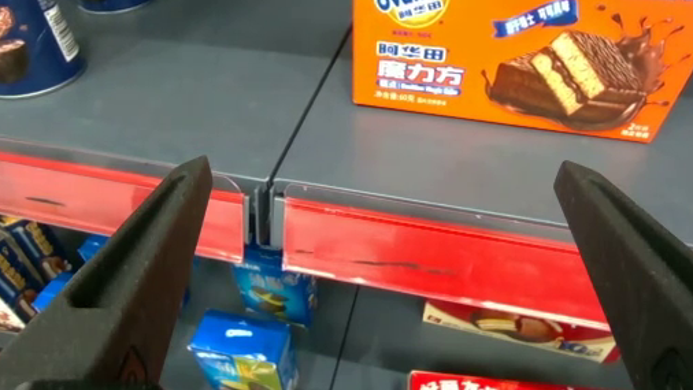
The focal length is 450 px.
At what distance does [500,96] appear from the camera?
0.885 ft

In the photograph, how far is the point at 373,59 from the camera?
27.3cm

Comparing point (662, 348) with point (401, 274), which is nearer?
point (662, 348)

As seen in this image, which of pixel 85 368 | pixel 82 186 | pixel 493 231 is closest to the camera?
pixel 85 368

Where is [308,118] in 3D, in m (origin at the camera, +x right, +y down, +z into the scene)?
(-0.024, -0.050, 0.288)

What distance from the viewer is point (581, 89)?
0.833ft

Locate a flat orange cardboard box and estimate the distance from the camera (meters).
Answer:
(549, 32), 0.237 meters

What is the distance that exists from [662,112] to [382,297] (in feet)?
1.564

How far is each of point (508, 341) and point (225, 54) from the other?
52.0 centimetres

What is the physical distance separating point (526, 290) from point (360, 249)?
0.089 metres

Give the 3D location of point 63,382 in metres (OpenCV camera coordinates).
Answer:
(-0.039, 0.026, 0.063)

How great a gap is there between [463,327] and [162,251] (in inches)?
23.66

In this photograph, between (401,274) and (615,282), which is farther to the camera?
(401,274)

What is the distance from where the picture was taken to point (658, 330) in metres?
0.080

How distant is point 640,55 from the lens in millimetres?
233

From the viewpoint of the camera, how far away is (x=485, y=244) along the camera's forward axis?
224 millimetres

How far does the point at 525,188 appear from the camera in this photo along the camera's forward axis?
0.239m

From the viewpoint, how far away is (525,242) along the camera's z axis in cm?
21.9
